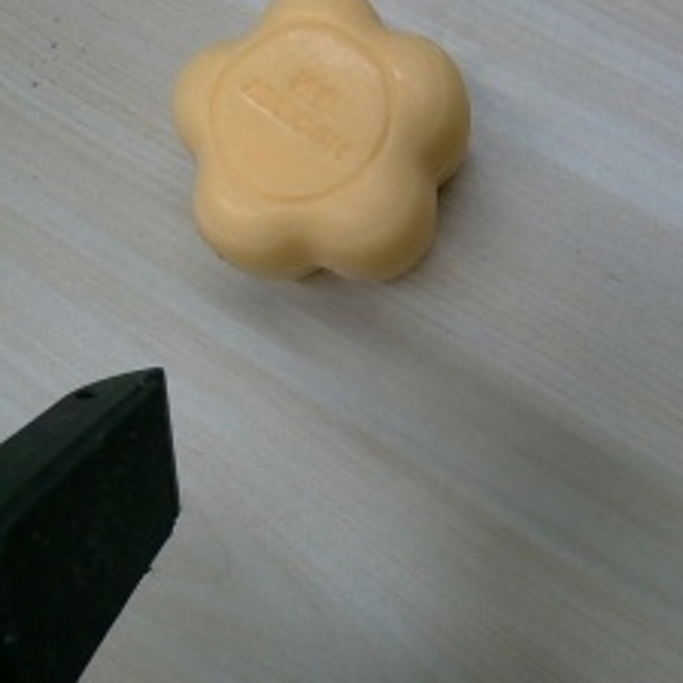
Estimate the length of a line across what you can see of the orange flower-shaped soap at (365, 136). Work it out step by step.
Real size ≈ 6.1 cm
Endpoints: (183, 136), (468, 136)
Size in pixels = 468 - 183 = 285 px
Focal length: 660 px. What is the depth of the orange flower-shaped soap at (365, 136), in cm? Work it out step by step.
Depth = focal length * real size / size in pixels = 660 * 6.1 / 285 = 14.1 cm
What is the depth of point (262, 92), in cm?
13.5
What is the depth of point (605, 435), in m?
0.154
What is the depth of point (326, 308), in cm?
16.6
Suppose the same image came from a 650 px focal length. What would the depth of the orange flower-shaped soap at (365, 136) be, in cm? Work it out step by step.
Depth = focal length * real size / size in pixels = 650 * 6.1 / 285 = 13.9 cm
